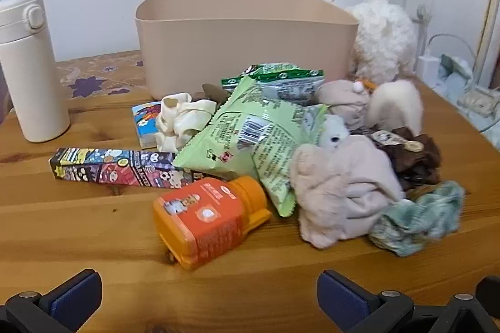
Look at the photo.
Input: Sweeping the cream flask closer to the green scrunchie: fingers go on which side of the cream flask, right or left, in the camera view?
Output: Left
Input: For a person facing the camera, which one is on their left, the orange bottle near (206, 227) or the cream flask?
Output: The orange bottle
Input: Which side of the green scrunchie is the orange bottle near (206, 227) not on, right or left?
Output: Right
